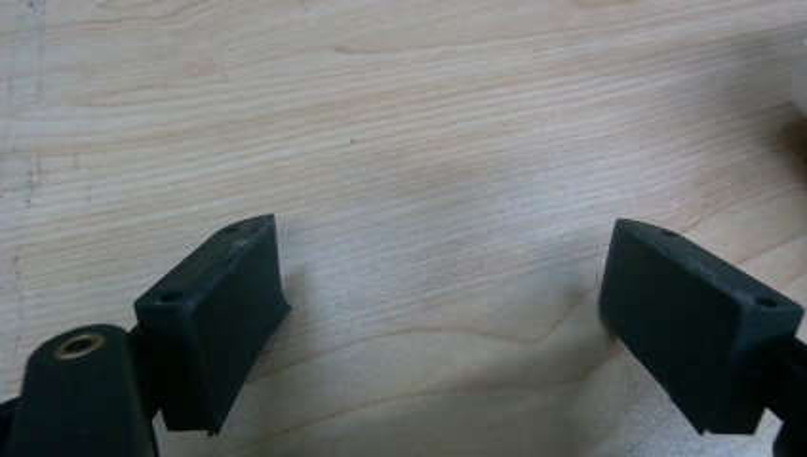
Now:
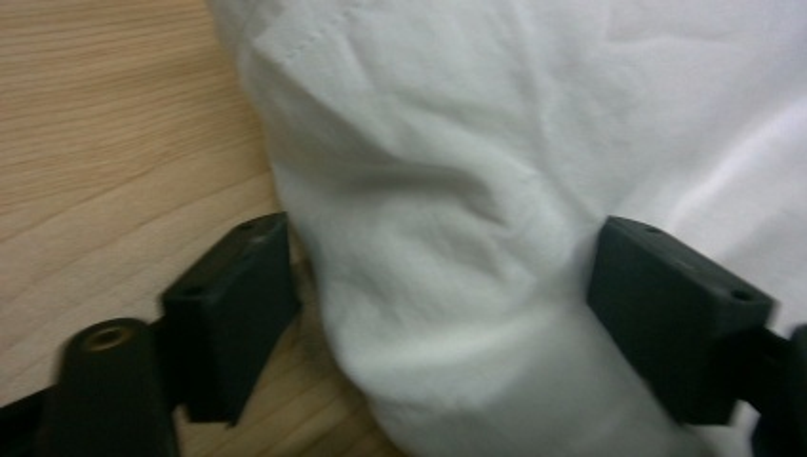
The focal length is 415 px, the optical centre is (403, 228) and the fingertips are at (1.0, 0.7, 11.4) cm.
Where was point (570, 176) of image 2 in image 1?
out of view
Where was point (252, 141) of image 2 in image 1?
[781, 197]
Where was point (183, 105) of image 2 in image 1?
[700, 155]
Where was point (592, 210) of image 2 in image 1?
out of view
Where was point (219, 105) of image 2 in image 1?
[734, 156]
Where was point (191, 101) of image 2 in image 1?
[705, 151]
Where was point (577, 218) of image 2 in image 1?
out of view
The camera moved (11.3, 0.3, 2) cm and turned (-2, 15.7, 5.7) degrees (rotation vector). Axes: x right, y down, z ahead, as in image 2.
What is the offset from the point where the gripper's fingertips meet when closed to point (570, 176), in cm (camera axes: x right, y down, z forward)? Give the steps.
In image 1: out of view, so can't triangulate
Depth by eye ≈ 11.5 cm
Right of the camera = (x − centre x) × depth ÷ focal length = (570 − 403) × 11.5 ÷ 415 = 4.6 cm
Down from the camera = (y − centre y) × depth ÷ focal length = (176 − 228) × 11.5 ÷ 415 = -1.4 cm
Offset = (right, down, depth) − fingertips = (4.6, -1.4, 11.5) − (1.0, 0.7, 11.4) = (3.6, -2.1, 0.1) cm
Between the fingers? no
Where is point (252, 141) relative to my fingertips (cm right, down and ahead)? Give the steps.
In image 1: (781, 197)
Lens distortion: small
With the camera's turn undone = (781, 197) rotated by (2, -15.7, -5.7) degrees = (608, 163)
Parallax in x = 608 − 252 = 356 px
Pixels from centre = 608 − 403 = 205 px
Depth = (focal length × move right − pixels from centre × move ahead) ÷ parallax = (415 × 11.3 − 205 × 2) ÷ 356 = (4689.5 − 410) ÷ 356 = 4279.5 ÷ 356 = 12.0 cm
Right of the camera = (x − centre x) × depth ÷ focal length = (252 − 403) × 12.0 ÷ 415 = -4.4 cm
Down from the camera = (y − centre y) × depth ÷ focal length = (141 − 228) × 12.0 ÷ 415 = -2.5 cm
Offset = (right, down, depth) − fingertips = (-4.4, -2.5, 12.0) − (1.0, 0.7, 11.4) = (-5.4, -3.2, 0.6) cm
Between the fingers? no
